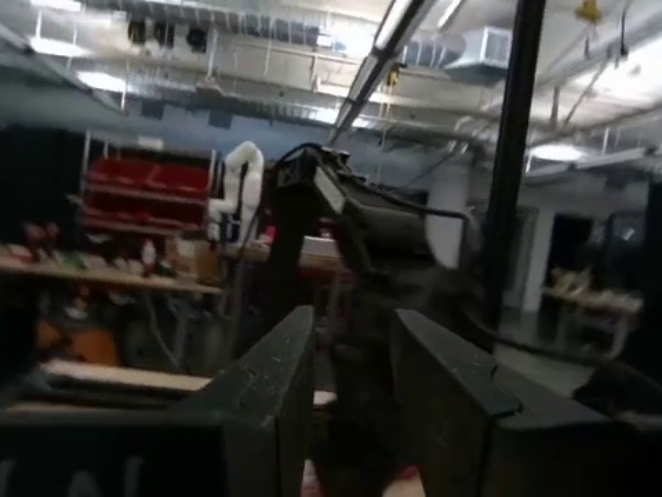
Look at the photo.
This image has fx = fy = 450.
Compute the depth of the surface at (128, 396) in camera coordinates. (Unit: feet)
about 2.4ft
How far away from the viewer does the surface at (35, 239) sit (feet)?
about 9.7ft
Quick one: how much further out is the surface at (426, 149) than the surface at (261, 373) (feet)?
about 16.8ft
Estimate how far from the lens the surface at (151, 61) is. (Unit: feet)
about 14.5ft
